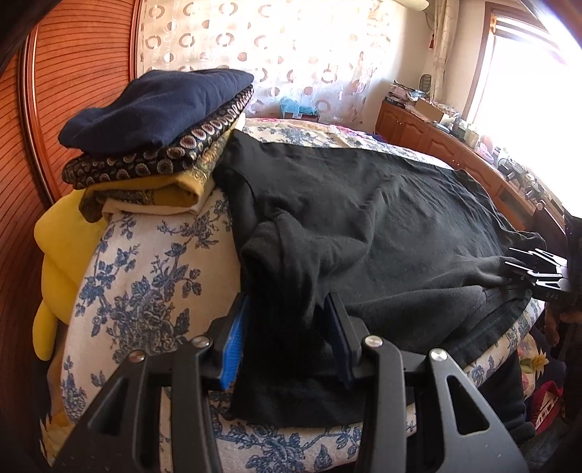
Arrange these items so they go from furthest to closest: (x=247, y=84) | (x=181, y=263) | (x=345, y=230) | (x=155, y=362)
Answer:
(x=247, y=84) > (x=345, y=230) > (x=181, y=263) > (x=155, y=362)

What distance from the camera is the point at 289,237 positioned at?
0.122 m

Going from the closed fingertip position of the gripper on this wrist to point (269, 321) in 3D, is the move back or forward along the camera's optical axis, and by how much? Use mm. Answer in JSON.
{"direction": "back", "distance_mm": 21}

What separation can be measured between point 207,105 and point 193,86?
0.103 ft

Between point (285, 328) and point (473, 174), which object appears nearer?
point (285, 328)

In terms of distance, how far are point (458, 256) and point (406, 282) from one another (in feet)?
0.331

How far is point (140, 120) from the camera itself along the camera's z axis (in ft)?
0.436

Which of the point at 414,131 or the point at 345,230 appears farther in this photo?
the point at 414,131

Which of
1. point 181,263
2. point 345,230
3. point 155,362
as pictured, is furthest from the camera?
point 345,230

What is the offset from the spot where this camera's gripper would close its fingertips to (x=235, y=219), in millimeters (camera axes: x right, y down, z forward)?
(-42, -52, 42)

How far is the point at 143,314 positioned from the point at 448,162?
1.807 meters

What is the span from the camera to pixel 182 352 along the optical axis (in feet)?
0.217

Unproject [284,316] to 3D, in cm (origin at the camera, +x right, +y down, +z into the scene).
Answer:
(-0.2, 3.7, 10.7)

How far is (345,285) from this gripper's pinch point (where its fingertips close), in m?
0.045

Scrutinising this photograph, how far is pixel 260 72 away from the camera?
1516 mm

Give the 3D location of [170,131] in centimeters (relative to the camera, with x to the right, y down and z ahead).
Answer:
(-9.6, -9.0, 14.7)

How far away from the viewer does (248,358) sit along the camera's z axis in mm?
105

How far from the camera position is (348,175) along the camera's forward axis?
0.267 meters

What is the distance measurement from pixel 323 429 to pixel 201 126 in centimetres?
25.7

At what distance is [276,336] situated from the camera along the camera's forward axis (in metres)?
0.108

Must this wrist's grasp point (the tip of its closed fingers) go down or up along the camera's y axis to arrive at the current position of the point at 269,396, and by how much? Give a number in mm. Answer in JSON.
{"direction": "down", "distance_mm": 45}

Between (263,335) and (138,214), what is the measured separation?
6.63 inches

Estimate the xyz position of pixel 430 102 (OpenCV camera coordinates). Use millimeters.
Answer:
(1232, -1215, 1380)

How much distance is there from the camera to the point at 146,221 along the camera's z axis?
177 mm

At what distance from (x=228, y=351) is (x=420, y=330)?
119 mm

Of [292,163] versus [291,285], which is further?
[292,163]

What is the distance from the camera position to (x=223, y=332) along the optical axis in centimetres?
8.1
